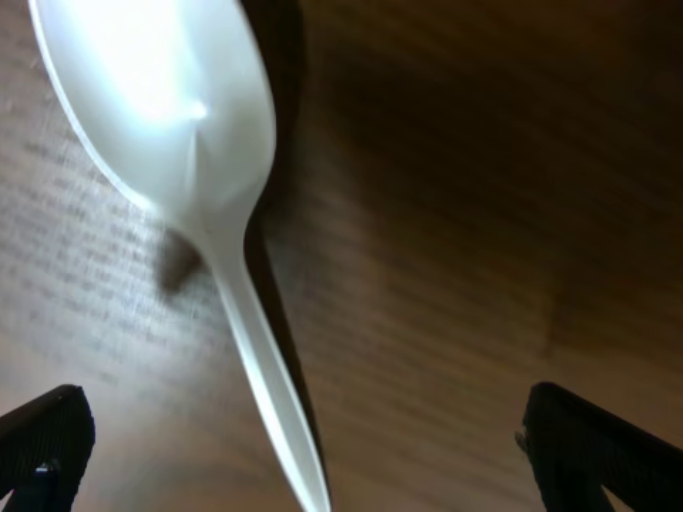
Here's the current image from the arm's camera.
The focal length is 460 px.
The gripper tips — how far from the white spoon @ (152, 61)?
76 millimeters
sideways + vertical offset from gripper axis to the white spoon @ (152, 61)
left: 27 millimeters, up: 68 millimeters
